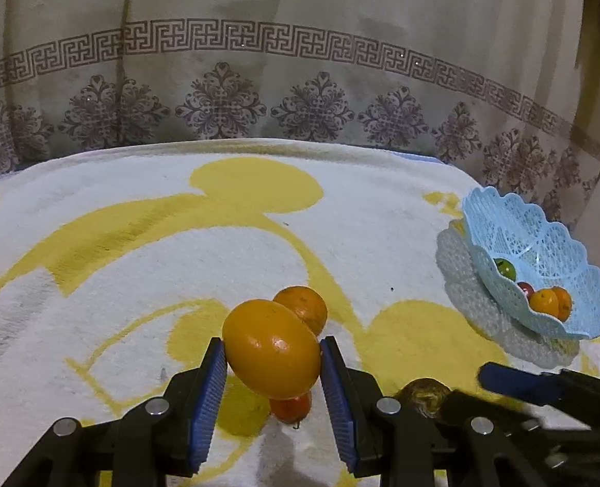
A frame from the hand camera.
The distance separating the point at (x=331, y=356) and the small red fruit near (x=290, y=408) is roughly 0.070 meters.
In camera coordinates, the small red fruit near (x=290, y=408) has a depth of 0.155 meters.
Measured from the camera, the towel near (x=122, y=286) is 0.213 meters away.
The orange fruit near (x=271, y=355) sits 0.108 meters from the camera.
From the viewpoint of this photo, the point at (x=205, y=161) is 0.386 meters away.
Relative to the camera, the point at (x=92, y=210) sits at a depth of 0.267 meters.
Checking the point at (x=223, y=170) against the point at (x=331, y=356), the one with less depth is the point at (x=331, y=356).
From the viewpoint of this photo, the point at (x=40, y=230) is 0.232 meters away.
